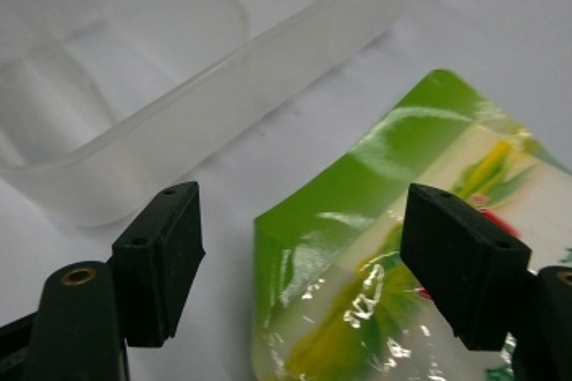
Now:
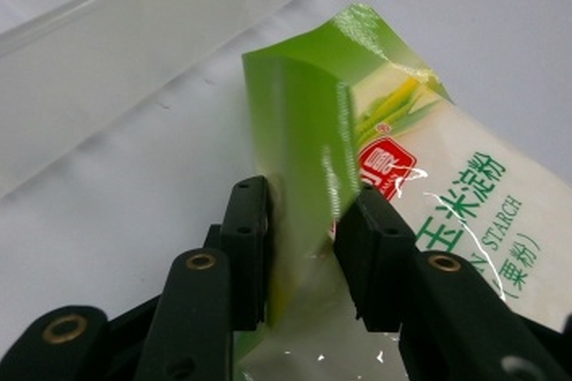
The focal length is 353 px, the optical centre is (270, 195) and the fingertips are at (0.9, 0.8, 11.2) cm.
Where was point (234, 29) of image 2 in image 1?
[320, 71]
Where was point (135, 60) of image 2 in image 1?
[241, 100]
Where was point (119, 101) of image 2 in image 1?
[228, 130]
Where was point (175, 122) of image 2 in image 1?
[271, 145]
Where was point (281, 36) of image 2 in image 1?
[361, 72]
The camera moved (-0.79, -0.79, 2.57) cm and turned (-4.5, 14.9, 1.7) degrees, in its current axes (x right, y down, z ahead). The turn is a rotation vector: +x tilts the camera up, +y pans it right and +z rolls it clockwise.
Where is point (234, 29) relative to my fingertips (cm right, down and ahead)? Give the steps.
Same point in image 1: (320, 71)
Lens distortion: small
With the camera's turn undone = (320, 71) rotated by (4.5, -14.9, -1.7) degrees = (224, 39)
Parallax in x = 224 - 234 = -10 px
Pixels from centre = 224 - 270 = -46 px
Depth = (focal length * move right - pixels from centre * move ahead) / parallax = (353 * (-0.79) - (-46) * 2.57) / (-10) = (-278.87 - (-118.22)) / (-10) = -160.65 / (-10) = 16.1 cm
Right of the camera = (x - centre x) * depth / focal length = (234 - 270) * 16.1 / 353 = -1.6 cm
Down from the camera = (y - centre y) * depth / focal length = (29 - 195) * 16.1 / 353 = -7.6 cm
Offset = (right, down, depth) - fingertips = (-1.6, -7.6, 16.1) - (0.9, 0.8, 11.2) = (-2.5, -8.4, 4.9) cm
If I closed now, would that point be between the fingertips? no
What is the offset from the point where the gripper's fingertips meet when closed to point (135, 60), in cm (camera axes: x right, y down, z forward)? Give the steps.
Same point in image 1: (241, 100)
Lens distortion: small
With the camera's turn undone = (241, 100) rotated by (4.5, -14.9, -1.7) degrees = (139, 65)
Parallax in y = 65 - 60 = 5 px, too small to triangulate
Estimated depth ~ 12.6 cm
Right of the camera = (x - centre x) * depth / focal length = (135 - 270) * 12.6 / 353 = -4.8 cm
Down from the camera = (y - centre y) * depth / focal length = (60 - 195) * 12.6 / 353 = -4.8 cm
Offset = (right, down, depth) - fingertips = (-4.8, -4.8, 12.6) - (0.9, 0.8, 11.2) = (-5.7, -5.6, 1.4) cm
If I closed now, would that point be between the fingertips? no
